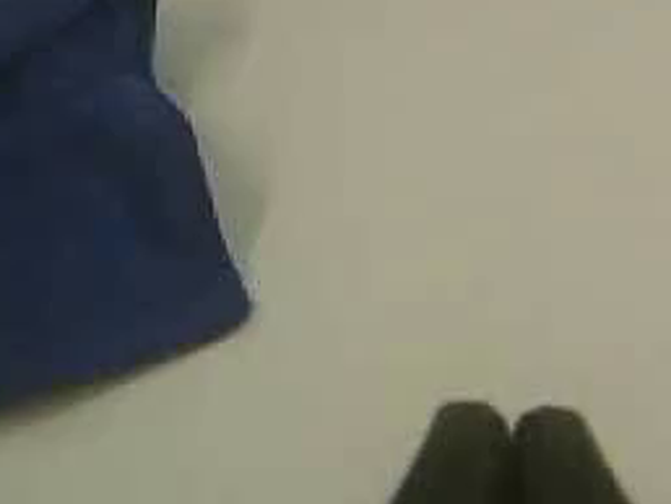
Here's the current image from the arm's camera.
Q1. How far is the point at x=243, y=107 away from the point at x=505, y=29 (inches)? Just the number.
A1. 4.0

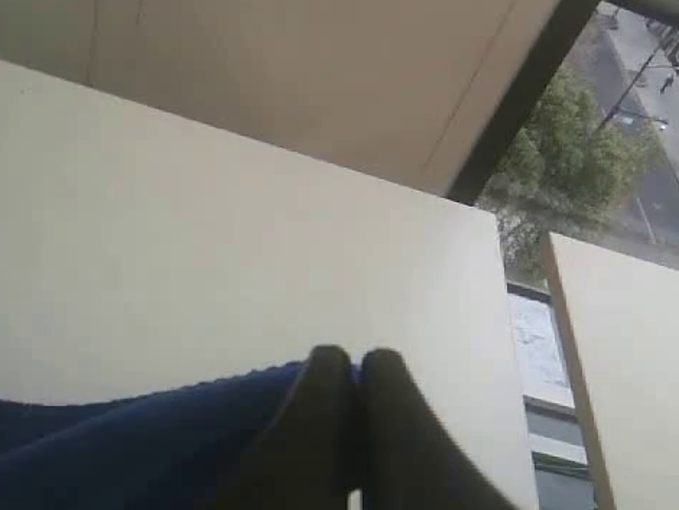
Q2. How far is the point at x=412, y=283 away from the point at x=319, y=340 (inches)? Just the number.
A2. 5.1

